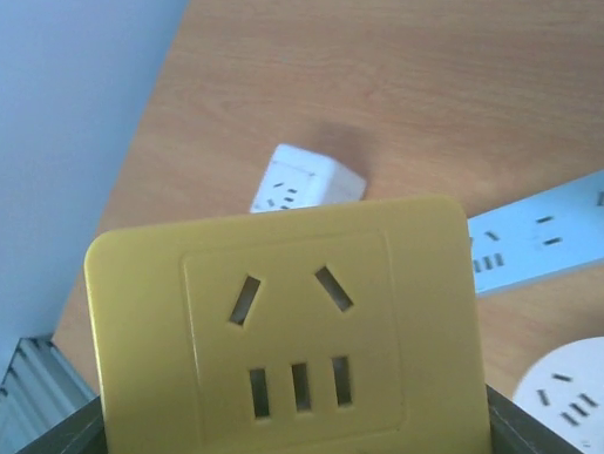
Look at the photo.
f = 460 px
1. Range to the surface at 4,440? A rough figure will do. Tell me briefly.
The depth of the surface at 4,440 is 57 cm.
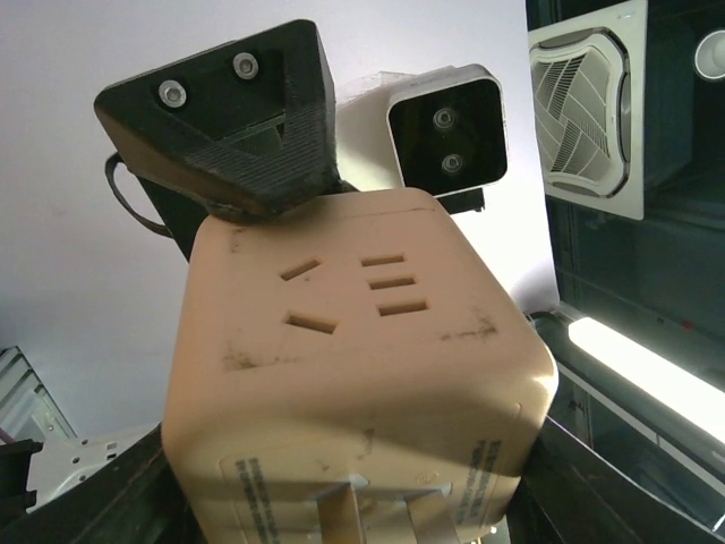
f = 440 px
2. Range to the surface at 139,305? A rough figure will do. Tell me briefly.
The depth of the surface at 139,305 is 69 cm.
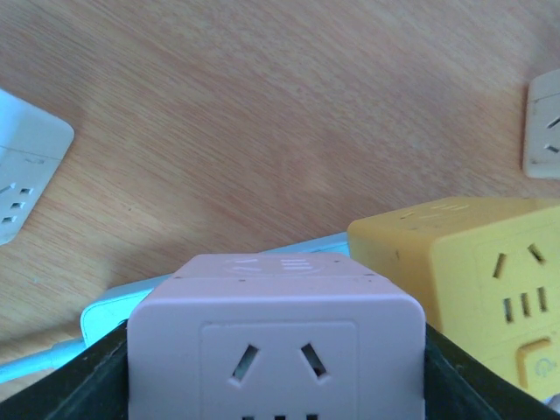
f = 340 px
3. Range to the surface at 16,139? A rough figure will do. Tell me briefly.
The depth of the surface at 16,139 is 11 cm.
